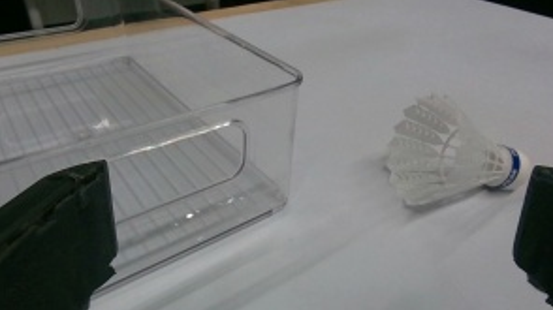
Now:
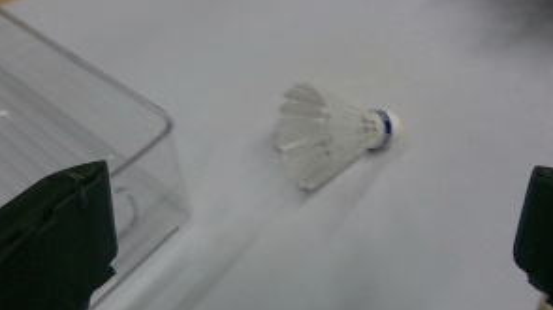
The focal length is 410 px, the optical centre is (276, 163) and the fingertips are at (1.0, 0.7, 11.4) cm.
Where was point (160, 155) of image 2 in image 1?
[282, 107]
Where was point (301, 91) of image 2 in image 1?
[424, 109]
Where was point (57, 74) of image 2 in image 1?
[194, 58]
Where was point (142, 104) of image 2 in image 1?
[273, 63]
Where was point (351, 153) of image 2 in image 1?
[468, 184]
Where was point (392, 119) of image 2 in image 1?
[521, 159]
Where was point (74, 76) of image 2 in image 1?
[211, 54]
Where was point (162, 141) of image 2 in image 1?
[285, 91]
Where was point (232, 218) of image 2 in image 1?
[329, 219]
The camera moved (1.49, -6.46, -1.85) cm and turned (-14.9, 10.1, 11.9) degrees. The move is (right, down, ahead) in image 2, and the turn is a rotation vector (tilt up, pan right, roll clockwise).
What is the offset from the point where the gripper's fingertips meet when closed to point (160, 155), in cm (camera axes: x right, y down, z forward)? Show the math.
Same point in image 1: (282, 107)
Lens distortion: small
With the camera's turn undone = (282, 107) rotated by (14.9, -10.1, -11.9) degrees = (182, -2)
Parallax in y = -2 - 155 = -157 px
Pixels from centre = -2 - 163 = -165 px
Depth = (focal length · move down - pixels from centre · move ahead) / parallax = (410 · (-6.46) - (-165) · (-1.85)) / (-157) = (-2648.6 - 305.25) / (-157) = -2953.85 / (-157) = 18.8 cm
Right of the camera = (x - centre x) · depth / focal length = (160 - 276) · 18.8 / 410 = -5.3 cm
Down from the camera = (y - centre y) · depth / focal length = (155 - 163) · 18.8 / 410 = -0.4 cm
Offset = (right, down, depth) - fingertips = (-5.3, -0.4, 18.8) - (1.0, 0.7, 11.4) = (-6.3, -1.1, 7.4) cm
Is that point where the fingertips would close? no
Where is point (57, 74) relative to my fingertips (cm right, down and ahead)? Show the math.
Same point in image 1: (194, 58)
Lens distortion: small
With the camera's turn undone = (194, 58) rotated by (14.9, -10.1, -11.9) degrees = (66, -45)
Parallax in y = -45 - 74 = -119 px
Pixels from centre = -45 - 163 = -208 px
Depth = (focal length · move down - pixels from centre · move ahead) / parallax = (410 · (-6.46) - (-208) · (-1.85)) / (-119) = (-2648.6 - 384.8) / (-119) = -3033.4 / (-119) = 25.5 cm
Right of the camera ≈ -13.8 cm
Down from the camera ≈ -5.6 cm
Offset = (right, down, depth) - fingertips = (-13.8, -5.6, 25.5) - (1.0, 0.7, 11.4) = (-14.8, -6.3, 14.1) cm
Is that point where the fingertips would close? no
